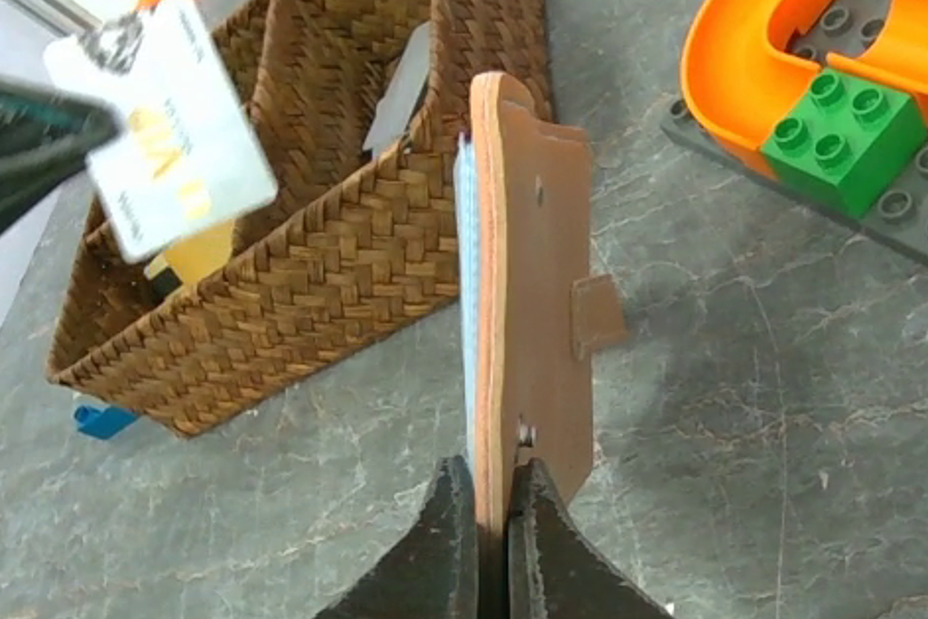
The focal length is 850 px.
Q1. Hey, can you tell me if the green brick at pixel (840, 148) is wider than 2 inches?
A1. No

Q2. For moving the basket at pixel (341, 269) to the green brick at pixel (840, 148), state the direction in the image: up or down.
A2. Up

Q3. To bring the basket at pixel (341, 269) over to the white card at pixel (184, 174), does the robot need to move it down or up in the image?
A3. Up

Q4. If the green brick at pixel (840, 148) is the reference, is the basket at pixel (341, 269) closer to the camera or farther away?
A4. Farther

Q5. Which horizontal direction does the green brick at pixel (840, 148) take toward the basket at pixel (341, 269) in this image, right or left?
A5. Left

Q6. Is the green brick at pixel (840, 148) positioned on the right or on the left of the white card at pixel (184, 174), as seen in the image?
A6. Right

